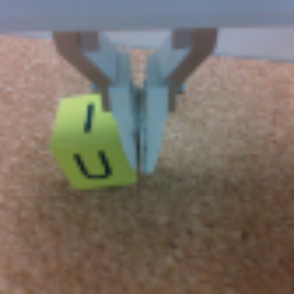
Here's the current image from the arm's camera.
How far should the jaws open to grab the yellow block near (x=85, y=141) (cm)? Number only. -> 2.9
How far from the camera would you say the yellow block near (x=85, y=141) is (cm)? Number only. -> 16.3
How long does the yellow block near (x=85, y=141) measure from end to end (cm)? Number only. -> 4.5
